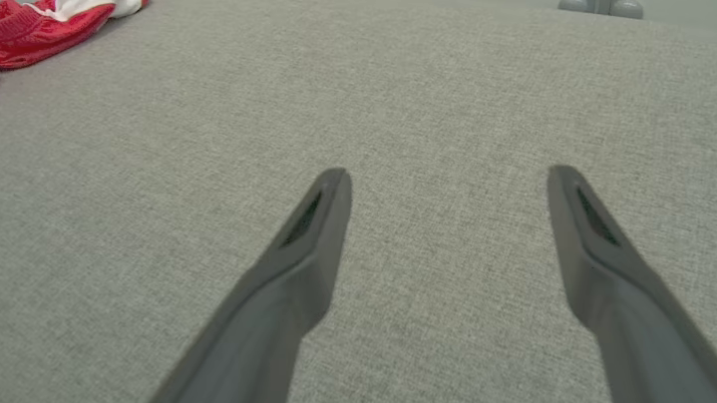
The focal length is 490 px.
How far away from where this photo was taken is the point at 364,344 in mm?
197

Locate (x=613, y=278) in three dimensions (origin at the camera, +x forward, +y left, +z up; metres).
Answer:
(0.075, -0.040, -0.012)

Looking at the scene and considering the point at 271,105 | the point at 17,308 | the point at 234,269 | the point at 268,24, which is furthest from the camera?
the point at 268,24

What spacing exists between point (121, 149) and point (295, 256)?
267 mm

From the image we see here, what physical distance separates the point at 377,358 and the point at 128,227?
0.152 meters

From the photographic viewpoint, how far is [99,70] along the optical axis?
0.397 m

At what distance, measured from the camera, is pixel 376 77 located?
311 mm

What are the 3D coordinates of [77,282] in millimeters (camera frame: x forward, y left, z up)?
(255, 130, -37)

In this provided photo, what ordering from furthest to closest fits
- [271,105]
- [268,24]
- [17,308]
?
[268,24]
[271,105]
[17,308]

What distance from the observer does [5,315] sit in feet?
0.837

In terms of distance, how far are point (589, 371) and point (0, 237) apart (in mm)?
298

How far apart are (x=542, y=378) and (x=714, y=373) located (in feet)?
0.392

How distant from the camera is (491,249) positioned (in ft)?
0.682

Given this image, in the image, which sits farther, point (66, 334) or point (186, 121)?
point (186, 121)

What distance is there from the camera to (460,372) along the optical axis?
0.180 m

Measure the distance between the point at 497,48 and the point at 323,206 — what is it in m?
0.260

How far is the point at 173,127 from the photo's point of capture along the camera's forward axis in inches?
12.53

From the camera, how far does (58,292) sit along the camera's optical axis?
10.01 inches

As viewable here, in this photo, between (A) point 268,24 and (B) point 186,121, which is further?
(A) point 268,24

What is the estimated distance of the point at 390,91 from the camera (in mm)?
297

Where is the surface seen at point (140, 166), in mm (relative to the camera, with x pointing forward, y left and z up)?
(301, 123, 21)

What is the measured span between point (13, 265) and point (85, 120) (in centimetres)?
11.4
